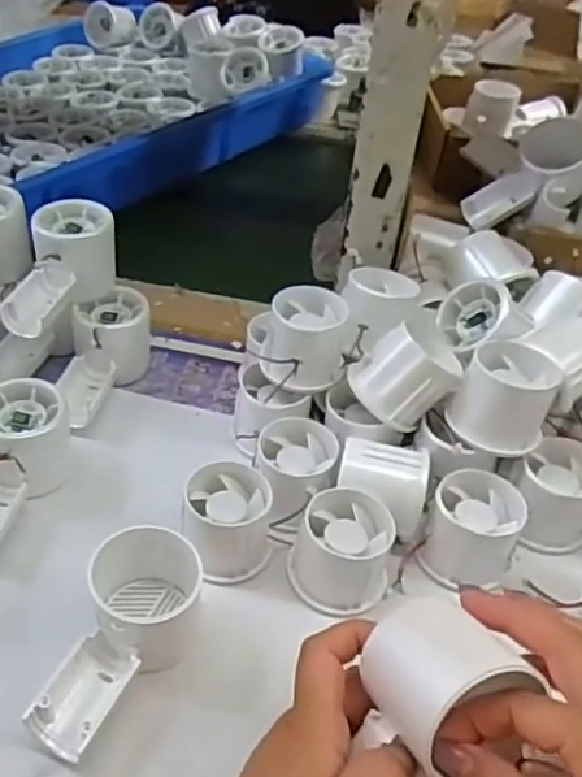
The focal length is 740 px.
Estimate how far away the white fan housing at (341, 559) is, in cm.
43.4
